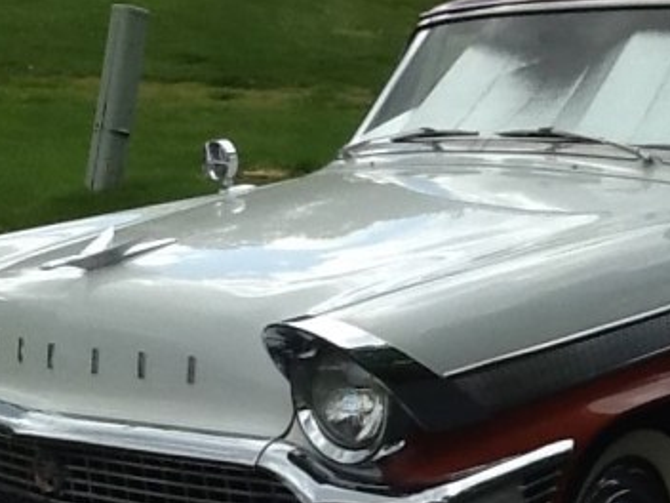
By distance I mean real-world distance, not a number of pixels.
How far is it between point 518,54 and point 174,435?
195 cm

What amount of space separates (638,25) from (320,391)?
188 centimetres

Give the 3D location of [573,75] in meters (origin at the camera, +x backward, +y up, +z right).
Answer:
(-4.52, 0.49, 0.66)

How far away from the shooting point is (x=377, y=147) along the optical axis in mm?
4841

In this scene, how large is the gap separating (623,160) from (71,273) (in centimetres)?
149

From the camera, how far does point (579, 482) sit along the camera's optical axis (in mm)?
3309

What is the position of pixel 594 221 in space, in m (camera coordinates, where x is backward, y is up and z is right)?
(-3.74, 0.07, 0.60)

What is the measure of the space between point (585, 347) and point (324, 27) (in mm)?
18421

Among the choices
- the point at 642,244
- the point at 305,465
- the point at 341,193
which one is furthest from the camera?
the point at 341,193

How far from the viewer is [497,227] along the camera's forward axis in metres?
3.74

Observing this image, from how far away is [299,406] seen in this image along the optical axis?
10.1 feet

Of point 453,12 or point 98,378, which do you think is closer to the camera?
point 98,378

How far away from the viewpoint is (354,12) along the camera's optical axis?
23.9 meters

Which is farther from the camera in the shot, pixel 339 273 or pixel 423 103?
pixel 423 103

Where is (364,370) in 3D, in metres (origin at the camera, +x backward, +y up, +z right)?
(-3.00, -0.22, 0.05)

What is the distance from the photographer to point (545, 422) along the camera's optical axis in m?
3.20

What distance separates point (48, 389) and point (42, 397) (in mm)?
20

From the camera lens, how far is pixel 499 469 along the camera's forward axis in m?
3.06

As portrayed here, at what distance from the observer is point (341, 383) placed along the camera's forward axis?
10.0 ft

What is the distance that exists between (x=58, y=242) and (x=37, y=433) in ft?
3.13

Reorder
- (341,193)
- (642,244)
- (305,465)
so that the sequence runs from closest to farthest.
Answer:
1. (305,465)
2. (642,244)
3. (341,193)

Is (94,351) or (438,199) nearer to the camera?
(94,351)

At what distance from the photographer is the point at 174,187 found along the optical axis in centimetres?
957
